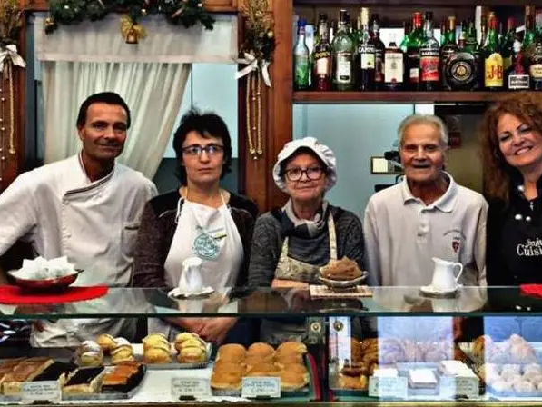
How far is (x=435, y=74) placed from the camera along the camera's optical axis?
3092mm

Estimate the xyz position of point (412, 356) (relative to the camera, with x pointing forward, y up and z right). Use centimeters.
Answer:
(174, -36, 33)

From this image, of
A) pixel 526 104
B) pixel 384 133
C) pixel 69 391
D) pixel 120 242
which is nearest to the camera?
pixel 69 391

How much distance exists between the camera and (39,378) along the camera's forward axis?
1.67m

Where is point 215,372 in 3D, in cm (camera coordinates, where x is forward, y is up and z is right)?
(171, -39, -13)

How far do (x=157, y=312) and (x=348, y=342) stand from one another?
1.49ft

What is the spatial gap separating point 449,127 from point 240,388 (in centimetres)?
222

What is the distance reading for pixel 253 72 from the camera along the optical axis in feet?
9.97

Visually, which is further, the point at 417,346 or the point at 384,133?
the point at 384,133

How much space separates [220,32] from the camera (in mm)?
3099

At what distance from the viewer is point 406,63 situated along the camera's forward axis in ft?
10.4

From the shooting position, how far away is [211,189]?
261 cm

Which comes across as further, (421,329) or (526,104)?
(526,104)

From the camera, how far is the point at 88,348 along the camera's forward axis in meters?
1.89

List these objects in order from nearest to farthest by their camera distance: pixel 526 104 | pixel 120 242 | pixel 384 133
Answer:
pixel 526 104 → pixel 120 242 → pixel 384 133

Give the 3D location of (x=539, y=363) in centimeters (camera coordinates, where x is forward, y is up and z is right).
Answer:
(172, -37, 62)

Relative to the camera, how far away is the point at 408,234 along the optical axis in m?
2.61

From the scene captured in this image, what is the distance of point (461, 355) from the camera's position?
177cm

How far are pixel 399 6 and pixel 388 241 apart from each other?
115 cm

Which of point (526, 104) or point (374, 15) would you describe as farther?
point (374, 15)

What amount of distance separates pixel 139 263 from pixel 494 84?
5.45 feet

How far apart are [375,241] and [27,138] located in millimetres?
1507

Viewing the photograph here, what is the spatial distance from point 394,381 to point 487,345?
0.27 meters
